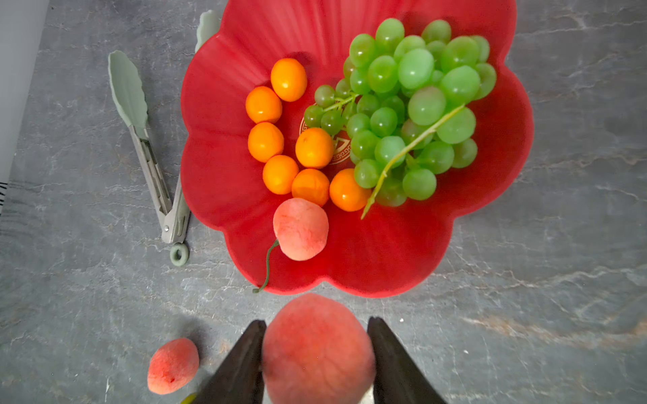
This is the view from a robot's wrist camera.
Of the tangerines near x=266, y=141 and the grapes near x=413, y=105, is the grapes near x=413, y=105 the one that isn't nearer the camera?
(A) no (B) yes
A
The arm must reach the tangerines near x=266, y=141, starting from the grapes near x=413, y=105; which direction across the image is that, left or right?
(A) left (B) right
A
